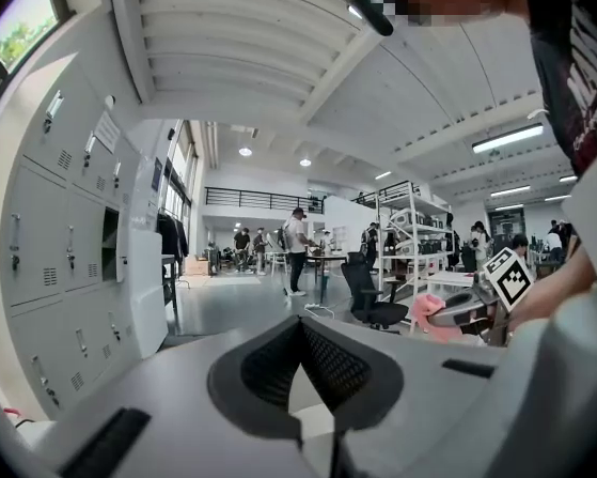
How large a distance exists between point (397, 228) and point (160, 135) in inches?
145.40

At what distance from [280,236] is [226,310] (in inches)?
58.63

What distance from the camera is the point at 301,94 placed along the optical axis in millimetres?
1479

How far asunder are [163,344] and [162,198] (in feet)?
9.445

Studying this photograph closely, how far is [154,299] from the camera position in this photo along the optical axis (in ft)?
3.378

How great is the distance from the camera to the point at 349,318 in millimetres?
1806

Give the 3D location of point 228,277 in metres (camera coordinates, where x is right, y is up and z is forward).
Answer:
(-2.041, -1.121, 4.376)

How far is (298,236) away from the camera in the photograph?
2.716 m

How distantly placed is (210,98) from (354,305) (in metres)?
2.820

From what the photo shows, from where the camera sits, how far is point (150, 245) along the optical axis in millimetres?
1047

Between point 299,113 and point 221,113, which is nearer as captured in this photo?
point 221,113

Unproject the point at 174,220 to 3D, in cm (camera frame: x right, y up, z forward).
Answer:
(-205.7, 30.2, 227.5)

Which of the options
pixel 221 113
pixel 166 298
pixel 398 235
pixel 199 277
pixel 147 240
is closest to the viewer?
pixel 147 240

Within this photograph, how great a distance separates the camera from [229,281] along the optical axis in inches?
150.18

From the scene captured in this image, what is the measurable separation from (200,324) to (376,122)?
11.293 feet

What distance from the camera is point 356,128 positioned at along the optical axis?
2028mm

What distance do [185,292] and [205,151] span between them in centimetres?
505.9

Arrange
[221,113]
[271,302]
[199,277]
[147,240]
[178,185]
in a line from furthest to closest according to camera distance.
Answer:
[199,277], [178,185], [271,302], [221,113], [147,240]

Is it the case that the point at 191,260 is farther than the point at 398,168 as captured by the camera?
Yes

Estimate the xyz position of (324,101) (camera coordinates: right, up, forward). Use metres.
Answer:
(0.279, 1.474, 1.401)

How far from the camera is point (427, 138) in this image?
1947mm

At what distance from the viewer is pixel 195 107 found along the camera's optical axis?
4.201 feet
